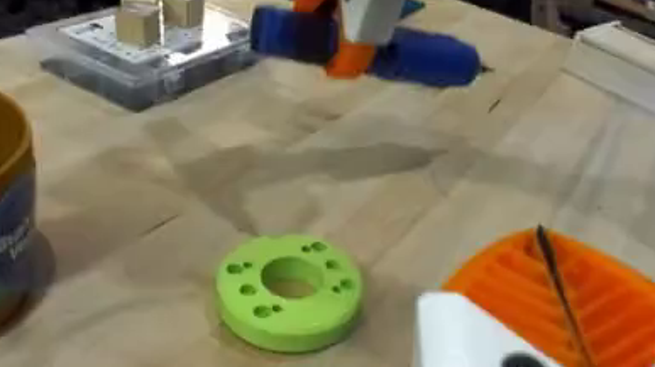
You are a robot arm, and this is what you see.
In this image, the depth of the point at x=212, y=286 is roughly 15 inches.
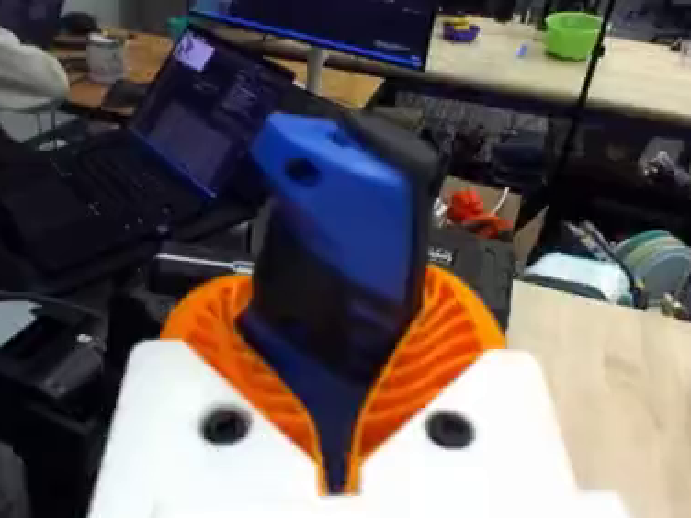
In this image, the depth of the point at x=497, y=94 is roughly 76 inches.
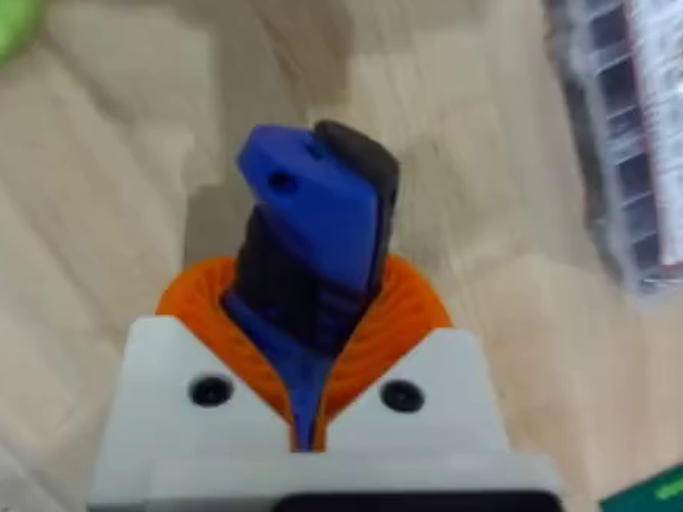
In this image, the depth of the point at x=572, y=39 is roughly 10 inches.
